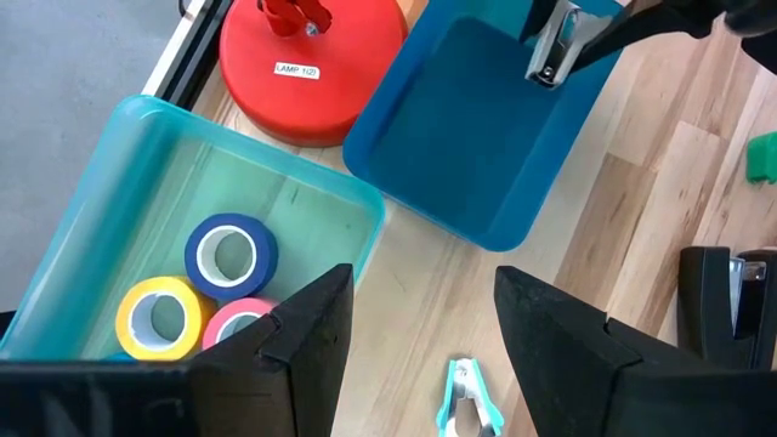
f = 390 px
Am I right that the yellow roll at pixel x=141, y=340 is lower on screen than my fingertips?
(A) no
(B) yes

B

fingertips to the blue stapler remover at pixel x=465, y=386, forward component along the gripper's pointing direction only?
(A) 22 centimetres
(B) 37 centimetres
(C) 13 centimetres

C

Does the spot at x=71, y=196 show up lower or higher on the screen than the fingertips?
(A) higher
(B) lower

A

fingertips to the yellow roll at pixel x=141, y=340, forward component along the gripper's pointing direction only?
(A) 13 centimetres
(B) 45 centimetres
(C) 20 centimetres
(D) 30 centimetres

A

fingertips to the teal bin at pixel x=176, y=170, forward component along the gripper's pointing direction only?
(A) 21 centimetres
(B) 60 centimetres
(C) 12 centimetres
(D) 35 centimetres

A

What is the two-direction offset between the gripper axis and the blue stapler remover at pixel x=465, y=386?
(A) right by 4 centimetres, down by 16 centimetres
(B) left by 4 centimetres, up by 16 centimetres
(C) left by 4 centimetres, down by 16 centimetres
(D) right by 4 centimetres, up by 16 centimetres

A

